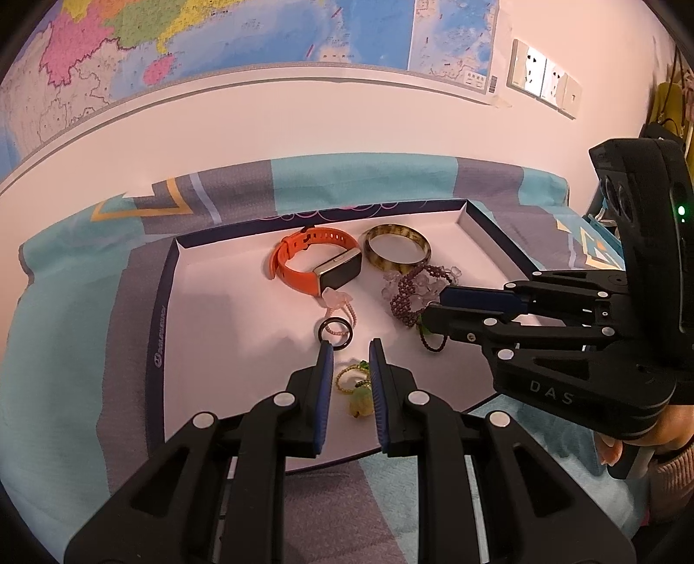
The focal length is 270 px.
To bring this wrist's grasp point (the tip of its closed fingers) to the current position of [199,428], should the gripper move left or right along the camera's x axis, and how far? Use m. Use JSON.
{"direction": "left", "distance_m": 0.044}

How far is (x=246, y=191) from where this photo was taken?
0.883ft

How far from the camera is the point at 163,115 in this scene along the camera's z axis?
189 millimetres

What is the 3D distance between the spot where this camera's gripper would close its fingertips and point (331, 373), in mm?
27

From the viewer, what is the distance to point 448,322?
0.481ft

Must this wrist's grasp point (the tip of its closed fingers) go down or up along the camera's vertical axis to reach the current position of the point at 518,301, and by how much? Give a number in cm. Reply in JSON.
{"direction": "up", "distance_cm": 2.2}

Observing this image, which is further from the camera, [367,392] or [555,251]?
[555,251]

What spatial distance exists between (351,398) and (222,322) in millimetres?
102

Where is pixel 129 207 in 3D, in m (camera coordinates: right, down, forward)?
(-0.254, -0.084, 0.222)

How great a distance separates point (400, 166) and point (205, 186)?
0.769ft

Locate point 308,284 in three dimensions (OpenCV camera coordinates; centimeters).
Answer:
(-2.9, 0.3, 18.7)

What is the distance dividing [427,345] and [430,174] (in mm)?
252

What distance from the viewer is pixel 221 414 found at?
127 millimetres

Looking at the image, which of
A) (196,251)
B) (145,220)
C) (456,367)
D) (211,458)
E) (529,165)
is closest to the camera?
(211,458)

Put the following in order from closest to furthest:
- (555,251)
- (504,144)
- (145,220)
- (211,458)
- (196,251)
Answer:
1. (211,458)
2. (196,251)
3. (145,220)
4. (555,251)
5. (504,144)

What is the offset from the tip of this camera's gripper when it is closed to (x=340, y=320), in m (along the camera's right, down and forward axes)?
(-0.005, -0.008, 0.043)

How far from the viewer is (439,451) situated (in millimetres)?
56

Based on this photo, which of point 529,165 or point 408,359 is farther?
point 529,165

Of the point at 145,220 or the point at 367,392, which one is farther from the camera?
the point at 145,220

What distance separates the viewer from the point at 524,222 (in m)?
0.31

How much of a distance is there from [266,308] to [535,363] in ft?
0.55

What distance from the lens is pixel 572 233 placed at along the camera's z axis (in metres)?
0.32

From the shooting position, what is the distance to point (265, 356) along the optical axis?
157mm

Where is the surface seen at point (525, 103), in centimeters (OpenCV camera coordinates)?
(29.5, -29.5, 29.7)

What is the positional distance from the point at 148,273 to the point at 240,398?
153 mm

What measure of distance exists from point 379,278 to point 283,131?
7.68 inches

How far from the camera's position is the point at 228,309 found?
17.9 cm
